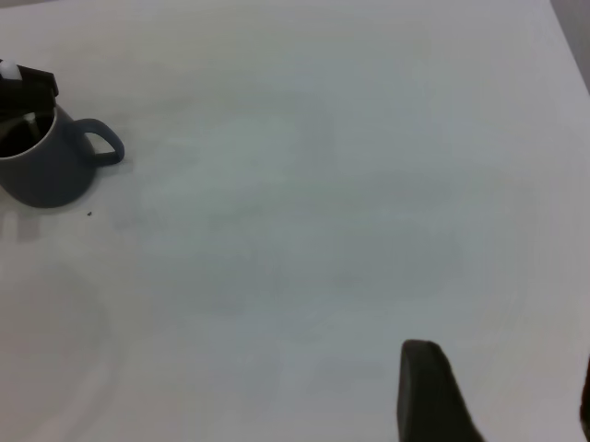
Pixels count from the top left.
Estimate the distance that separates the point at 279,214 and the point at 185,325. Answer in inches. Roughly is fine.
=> 5
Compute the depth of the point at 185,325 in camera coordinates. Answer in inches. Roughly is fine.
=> 19
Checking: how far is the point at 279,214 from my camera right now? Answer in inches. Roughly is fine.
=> 21
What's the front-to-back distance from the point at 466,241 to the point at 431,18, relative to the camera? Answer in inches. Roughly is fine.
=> 5
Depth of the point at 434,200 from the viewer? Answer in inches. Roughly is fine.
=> 21
